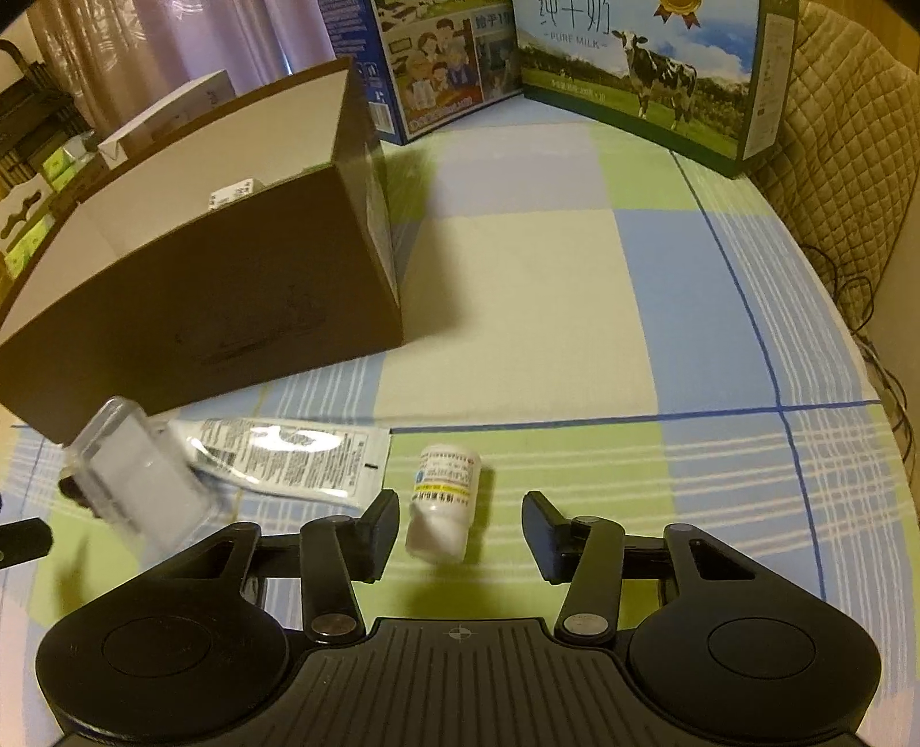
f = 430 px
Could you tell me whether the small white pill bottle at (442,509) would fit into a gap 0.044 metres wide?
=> yes
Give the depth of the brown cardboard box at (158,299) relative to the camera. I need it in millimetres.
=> 173 millimetres
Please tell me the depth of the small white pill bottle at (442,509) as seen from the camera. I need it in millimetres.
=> 167 millimetres
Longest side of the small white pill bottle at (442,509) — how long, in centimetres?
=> 4.9 centimetres
